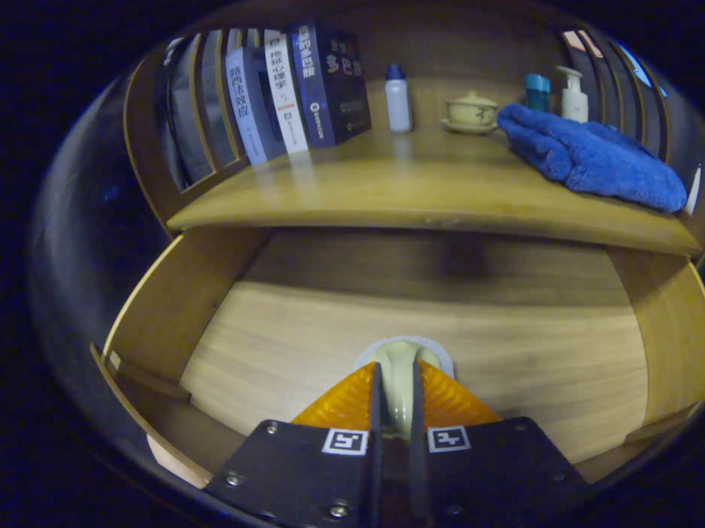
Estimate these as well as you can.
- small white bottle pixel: (398, 99)
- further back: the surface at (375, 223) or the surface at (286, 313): The surface at (286, 313)
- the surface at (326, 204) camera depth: 15.4 cm
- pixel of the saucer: (470, 129)
